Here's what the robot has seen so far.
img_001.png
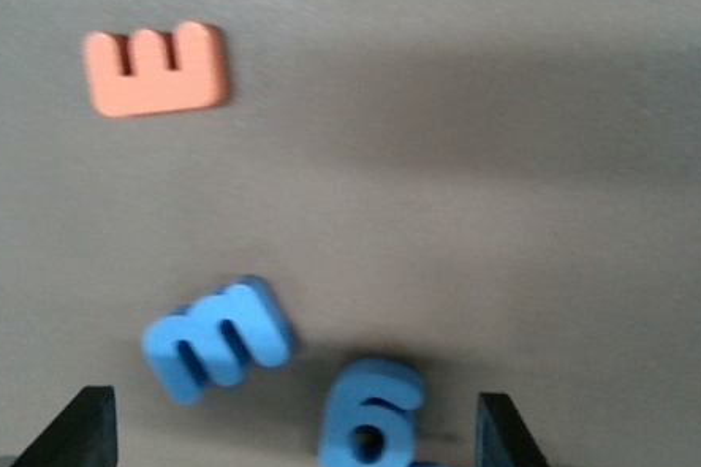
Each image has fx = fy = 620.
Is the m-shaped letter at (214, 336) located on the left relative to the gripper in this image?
yes
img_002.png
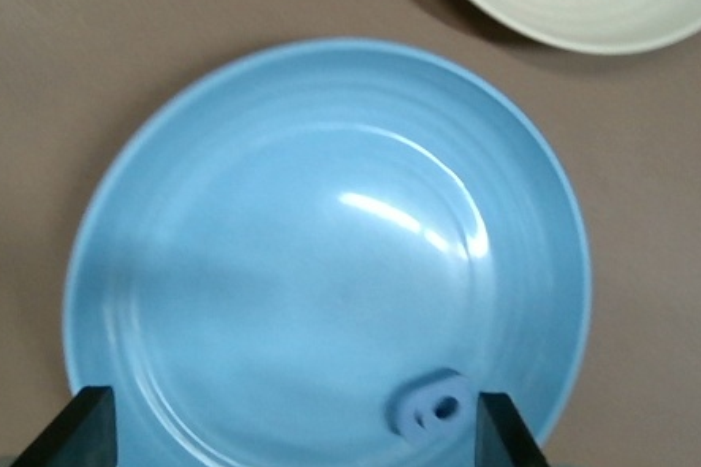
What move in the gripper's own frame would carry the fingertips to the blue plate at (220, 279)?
3 cm left, 2 cm up, 7 cm forward
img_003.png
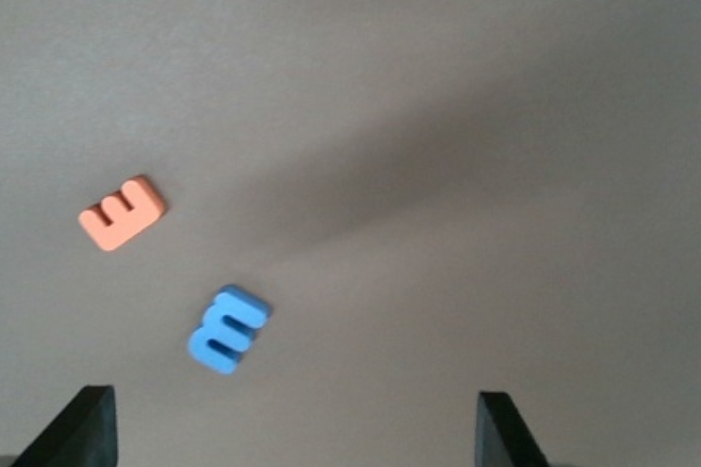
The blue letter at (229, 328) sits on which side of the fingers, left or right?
left
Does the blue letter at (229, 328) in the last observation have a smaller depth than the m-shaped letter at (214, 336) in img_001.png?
no
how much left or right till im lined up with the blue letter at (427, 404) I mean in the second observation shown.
5 cm right
